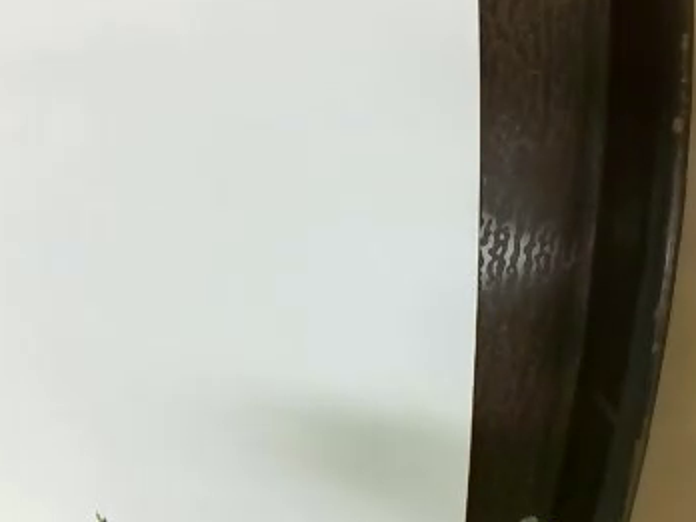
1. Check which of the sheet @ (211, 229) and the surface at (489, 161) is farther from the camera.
The sheet @ (211, 229) is deeper.
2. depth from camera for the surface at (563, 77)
Somewhere near 17.7 cm.
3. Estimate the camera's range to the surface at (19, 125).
I'd estimate 23.5 cm.
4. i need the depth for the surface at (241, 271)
Around 21.3 cm.
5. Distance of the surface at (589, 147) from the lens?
It's about 17.7 cm away.
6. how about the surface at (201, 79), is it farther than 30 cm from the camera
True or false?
false
